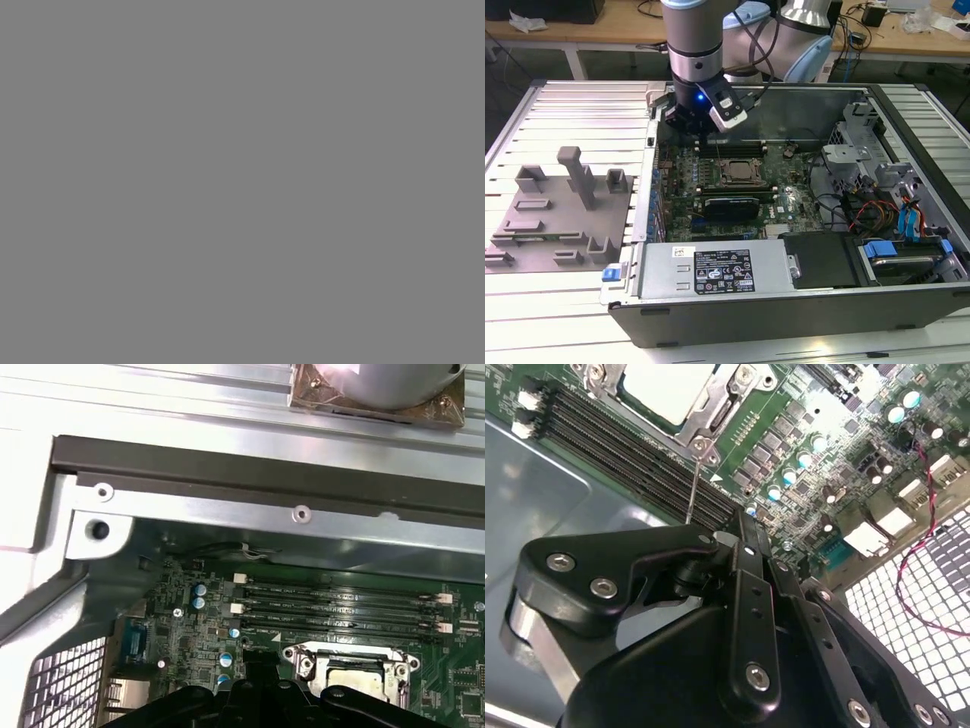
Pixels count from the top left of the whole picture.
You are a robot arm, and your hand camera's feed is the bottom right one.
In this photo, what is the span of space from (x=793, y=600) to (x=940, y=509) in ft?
0.412

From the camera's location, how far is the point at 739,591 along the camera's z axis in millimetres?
87

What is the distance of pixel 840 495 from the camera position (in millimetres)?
198

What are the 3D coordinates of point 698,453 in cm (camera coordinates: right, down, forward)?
(-1.8, -5.8, 19.2)

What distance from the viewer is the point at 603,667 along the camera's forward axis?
58 millimetres

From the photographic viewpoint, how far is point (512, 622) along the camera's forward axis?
73mm

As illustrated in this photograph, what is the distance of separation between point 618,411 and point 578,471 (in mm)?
55

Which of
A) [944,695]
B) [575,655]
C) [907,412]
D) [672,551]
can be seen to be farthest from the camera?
[907,412]

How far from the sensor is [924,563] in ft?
0.519

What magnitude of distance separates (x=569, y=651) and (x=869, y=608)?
0.533ft

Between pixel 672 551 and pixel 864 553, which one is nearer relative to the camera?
pixel 672 551

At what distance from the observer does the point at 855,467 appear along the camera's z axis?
0.189 metres

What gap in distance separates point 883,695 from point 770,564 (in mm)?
57

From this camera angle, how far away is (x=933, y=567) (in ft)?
0.502

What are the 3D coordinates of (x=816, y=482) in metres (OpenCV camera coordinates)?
(0.060, -0.041, 0.198)

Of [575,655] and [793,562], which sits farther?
[793,562]

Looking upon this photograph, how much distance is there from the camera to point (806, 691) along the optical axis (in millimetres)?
72
